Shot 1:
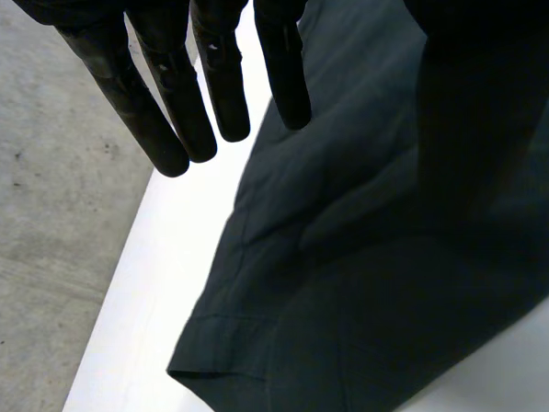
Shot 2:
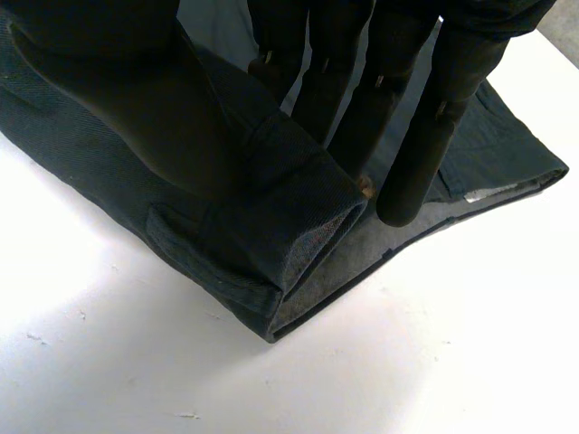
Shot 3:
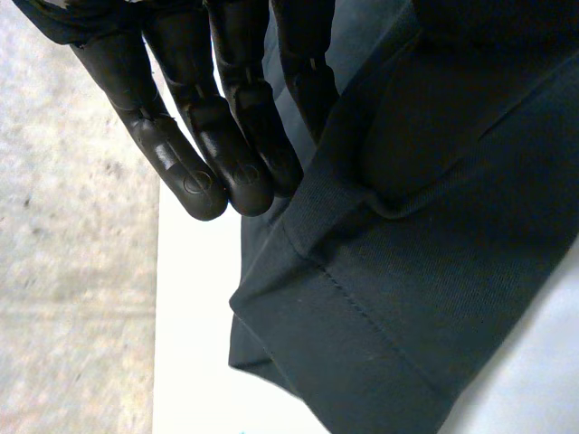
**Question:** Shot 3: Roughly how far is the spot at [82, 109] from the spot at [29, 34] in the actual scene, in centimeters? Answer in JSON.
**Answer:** {"answer_cm": 13.5}

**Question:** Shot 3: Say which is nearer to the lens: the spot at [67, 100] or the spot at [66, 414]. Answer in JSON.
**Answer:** {"answer": "spot at [66, 414]"}

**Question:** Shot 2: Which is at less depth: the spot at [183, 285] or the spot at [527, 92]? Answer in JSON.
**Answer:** {"answer": "spot at [183, 285]"}

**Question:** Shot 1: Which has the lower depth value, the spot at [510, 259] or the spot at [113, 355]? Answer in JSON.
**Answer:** {"answer": "spot at [510, 259]"}

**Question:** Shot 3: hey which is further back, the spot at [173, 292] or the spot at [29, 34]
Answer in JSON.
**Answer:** {"answer": "spot at [29, 34]"}

